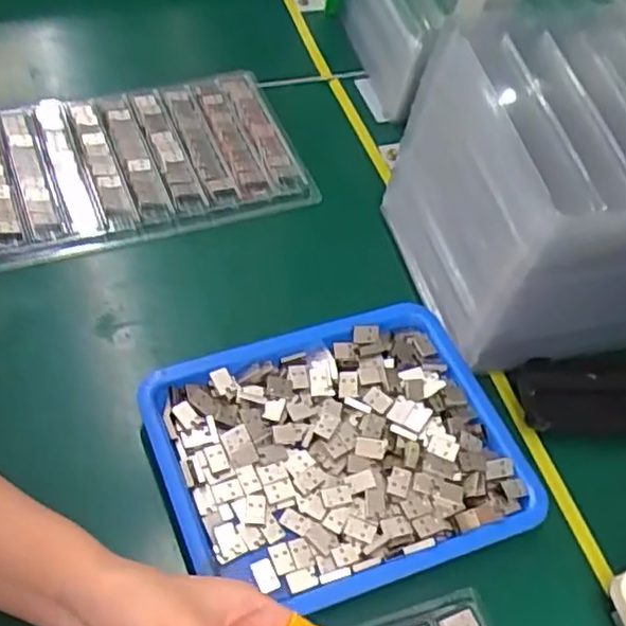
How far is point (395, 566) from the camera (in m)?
0.427
